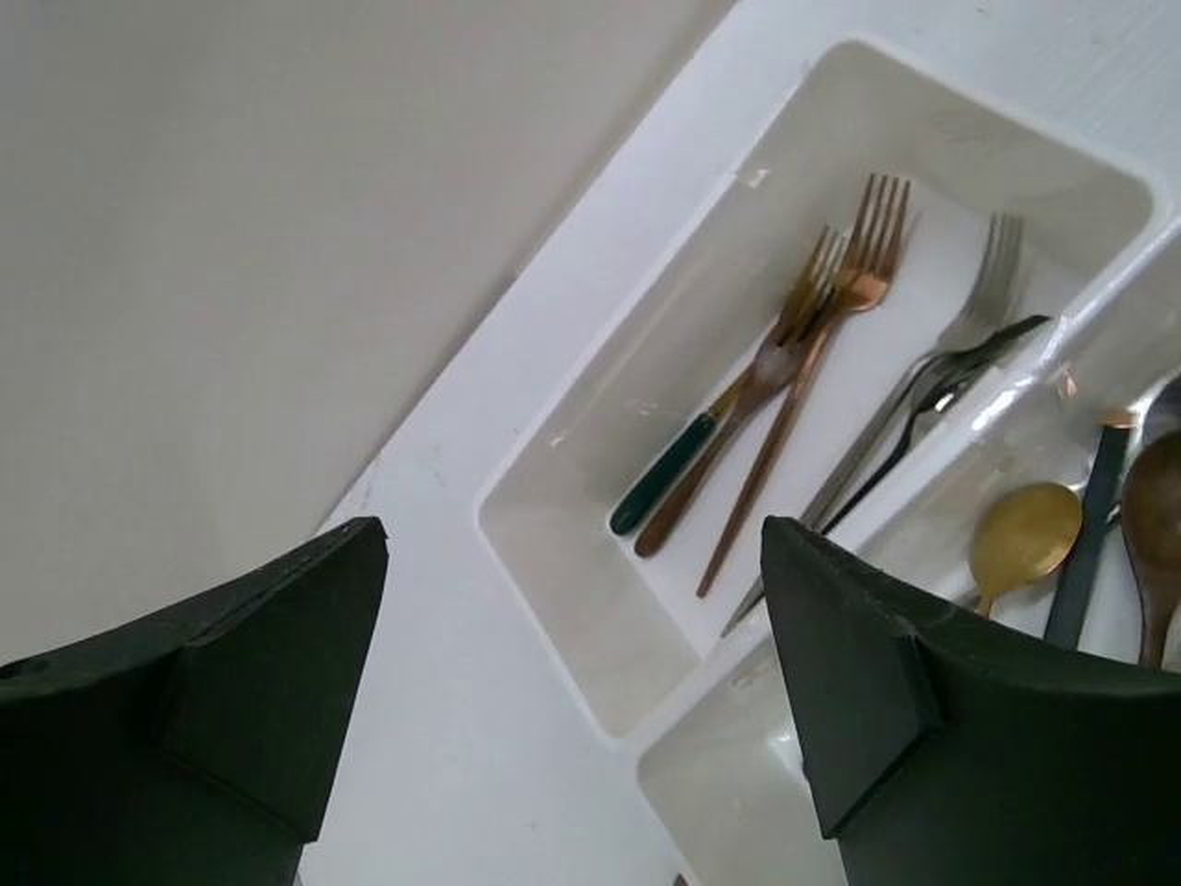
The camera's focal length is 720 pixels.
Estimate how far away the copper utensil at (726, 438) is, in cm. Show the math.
True size ≈ 17.5 cm
Edge pixels: (660, 549), (839, 252)
Apparent size = √((839 − 660)² + (549 − 252)²) = 347 px
Depth = focal length × true size ÷ apparent size = 720 × 17.5 ÷ 347 = 36.3 cm
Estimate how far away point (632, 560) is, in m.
0.401
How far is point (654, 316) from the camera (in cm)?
32.6
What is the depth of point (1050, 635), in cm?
25.9
